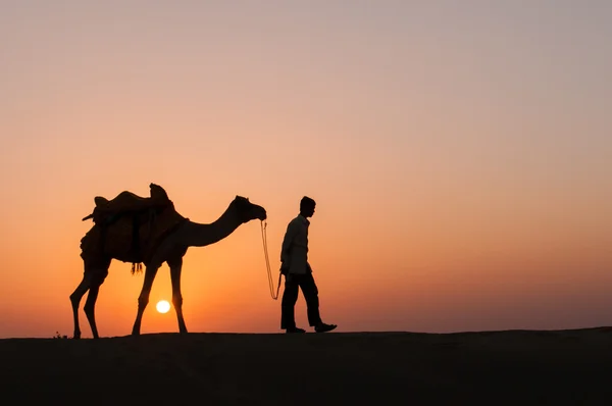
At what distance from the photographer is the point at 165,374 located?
11805 millimetres

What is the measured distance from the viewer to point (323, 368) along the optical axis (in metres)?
12.1

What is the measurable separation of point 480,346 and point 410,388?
7.01 feet

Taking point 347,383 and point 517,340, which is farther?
point 517,340

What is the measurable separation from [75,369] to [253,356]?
2244 millimetres

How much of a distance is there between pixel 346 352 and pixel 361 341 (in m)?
0.68

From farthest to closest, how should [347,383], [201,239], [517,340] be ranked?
[201,239] → [517,340] → [347,383]

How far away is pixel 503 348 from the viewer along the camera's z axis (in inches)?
519

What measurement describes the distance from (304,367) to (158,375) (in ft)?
5.92

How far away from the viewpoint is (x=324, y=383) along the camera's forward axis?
456 inches

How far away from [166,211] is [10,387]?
6303 millimetres

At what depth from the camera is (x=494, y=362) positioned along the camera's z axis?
40.5 feet

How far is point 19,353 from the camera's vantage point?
12.9 meters

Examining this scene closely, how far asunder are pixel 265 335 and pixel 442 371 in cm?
304

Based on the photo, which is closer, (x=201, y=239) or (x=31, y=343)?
(x=31, y=343)

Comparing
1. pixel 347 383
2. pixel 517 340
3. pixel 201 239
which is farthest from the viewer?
pixel 201 239

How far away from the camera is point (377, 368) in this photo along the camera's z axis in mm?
12141

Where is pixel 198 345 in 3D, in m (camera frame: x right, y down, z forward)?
(-1.46, 1.93, 13.15)

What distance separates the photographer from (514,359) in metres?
12.5

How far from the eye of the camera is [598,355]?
1270 centimetres

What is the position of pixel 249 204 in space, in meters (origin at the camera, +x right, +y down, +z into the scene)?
(-1.02, 0.03, 17.52)

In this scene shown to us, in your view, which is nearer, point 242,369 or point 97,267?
point 242,369

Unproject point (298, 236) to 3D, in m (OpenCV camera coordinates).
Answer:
(-0.13, 0.55, 16.03)
